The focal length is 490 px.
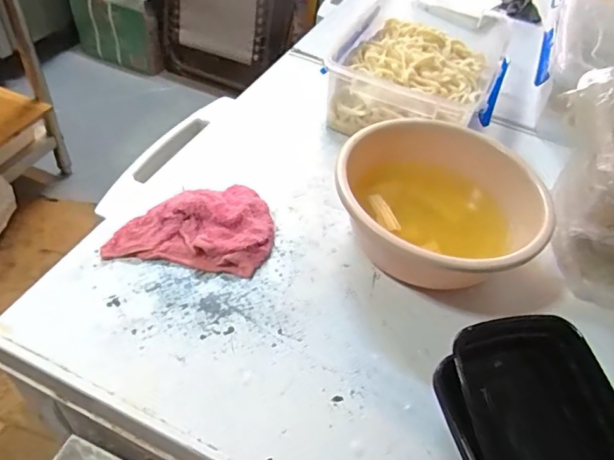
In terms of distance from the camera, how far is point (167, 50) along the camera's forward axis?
98.77 inches

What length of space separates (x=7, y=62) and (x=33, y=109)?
751mm

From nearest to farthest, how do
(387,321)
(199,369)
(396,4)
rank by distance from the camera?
(199,369)
(387,321)
(396,4)

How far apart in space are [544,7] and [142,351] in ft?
4.220

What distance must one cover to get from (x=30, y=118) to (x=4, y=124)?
8.2 cm

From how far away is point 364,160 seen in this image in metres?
0.712

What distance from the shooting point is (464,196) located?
0.628m

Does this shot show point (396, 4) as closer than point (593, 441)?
No

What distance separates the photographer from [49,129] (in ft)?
5.948

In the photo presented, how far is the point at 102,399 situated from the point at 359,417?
24.2 cm

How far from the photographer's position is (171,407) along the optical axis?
0.457 meters

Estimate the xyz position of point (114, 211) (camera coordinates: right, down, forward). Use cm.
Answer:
(-24.7, -2.4, 63.1)

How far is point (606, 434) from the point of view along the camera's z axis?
436 mm

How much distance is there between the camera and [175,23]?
241.4cm

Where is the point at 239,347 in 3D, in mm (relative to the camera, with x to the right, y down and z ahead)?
(-69, 121, 505)

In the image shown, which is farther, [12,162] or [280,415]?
[12,162]

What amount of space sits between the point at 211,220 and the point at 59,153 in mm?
1591

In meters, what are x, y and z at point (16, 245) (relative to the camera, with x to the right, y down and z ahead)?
(-1.024, 0.055, 1.730)

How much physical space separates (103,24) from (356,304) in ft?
8.325

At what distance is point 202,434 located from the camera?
1.456ft

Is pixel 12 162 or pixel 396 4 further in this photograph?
pixel 12 162

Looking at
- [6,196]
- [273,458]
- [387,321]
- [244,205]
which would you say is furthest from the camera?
[6,196]

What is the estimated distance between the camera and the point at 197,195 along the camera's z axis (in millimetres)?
611
